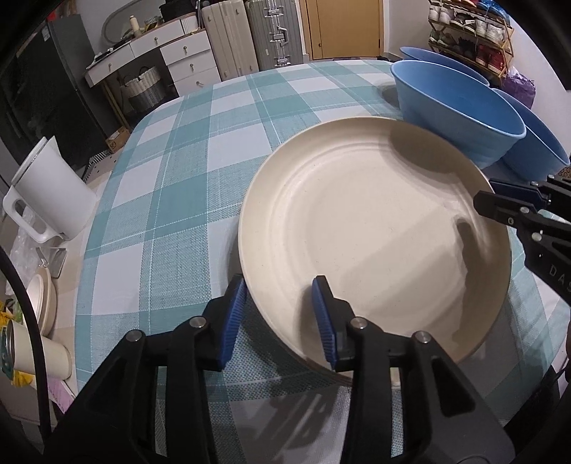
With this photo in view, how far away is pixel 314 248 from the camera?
0.142m

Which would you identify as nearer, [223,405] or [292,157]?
[223,405]

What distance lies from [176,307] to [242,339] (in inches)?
2.31

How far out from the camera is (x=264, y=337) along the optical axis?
0.421 ft

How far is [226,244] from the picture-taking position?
173 mm

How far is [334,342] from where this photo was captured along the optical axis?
0.066 m

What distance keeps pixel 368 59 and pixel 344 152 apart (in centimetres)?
264.5

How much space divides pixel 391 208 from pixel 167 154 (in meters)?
0.283

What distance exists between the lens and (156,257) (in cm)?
17.5

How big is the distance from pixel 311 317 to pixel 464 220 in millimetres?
145

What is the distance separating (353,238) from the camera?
14.3 cm

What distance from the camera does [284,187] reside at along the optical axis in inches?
6.31

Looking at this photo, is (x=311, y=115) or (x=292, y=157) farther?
(x=311, y=115)

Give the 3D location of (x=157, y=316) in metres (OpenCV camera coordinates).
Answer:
(-0.096, 0.074, 0.143)

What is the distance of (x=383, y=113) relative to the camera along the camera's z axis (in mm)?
259

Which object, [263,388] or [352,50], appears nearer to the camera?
[263,388]

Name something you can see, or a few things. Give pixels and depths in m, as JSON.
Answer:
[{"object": "checked tablecloth", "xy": [170, 185], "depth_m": 0.228}]

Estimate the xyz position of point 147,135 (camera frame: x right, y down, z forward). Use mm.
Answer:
(-241, -164, 327)
